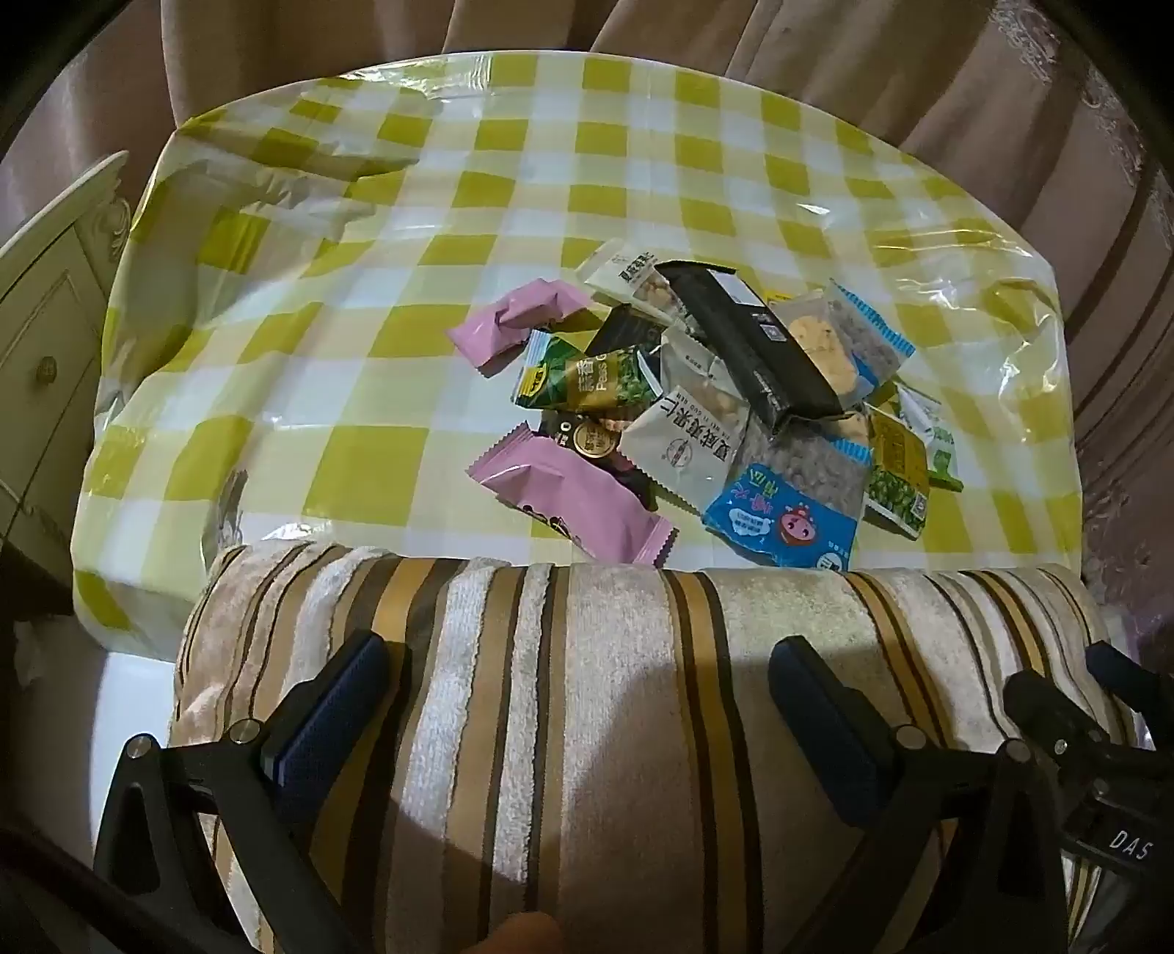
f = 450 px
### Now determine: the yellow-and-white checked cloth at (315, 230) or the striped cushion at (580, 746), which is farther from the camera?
Looks like the yellow-and-white checked cloth.

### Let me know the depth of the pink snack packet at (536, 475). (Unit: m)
About 0.184 metres.

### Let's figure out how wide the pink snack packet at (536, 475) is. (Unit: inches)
It measures about 1.3 inches.

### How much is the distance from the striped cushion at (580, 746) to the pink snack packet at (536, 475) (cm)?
It's about 11.5 centimetres.

